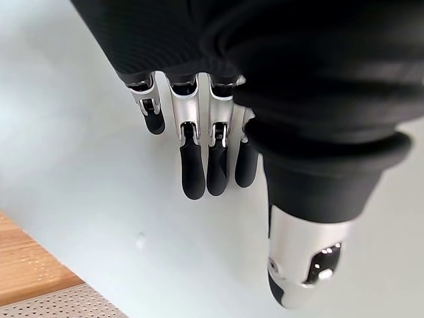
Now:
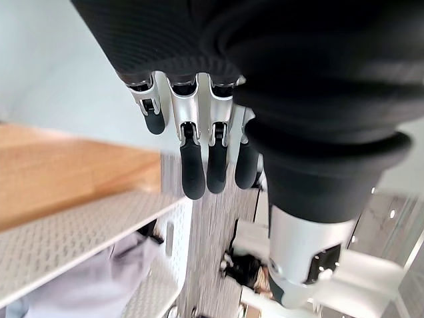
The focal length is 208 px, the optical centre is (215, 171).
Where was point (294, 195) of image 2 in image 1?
on the gripper
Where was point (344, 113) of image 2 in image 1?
on the gripper
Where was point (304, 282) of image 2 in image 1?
on the gripper
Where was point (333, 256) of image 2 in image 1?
on the gripper
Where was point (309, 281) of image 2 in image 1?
on the gripper
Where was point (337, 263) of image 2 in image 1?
on the gripper
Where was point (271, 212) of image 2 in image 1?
on the gripper
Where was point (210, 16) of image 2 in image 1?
on the gripper
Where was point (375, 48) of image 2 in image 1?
on the gripper
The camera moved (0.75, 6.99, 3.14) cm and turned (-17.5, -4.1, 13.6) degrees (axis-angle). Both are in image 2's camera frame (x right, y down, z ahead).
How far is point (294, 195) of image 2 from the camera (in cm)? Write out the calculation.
In image 1: it moves with the camera, so can't triangulate
Depth by eye ≈ 6.0 cm
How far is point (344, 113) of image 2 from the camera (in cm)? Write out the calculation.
In image 1: it moves with the camera, so can't triangulate
Depth by eye ≈ 4.4 cm
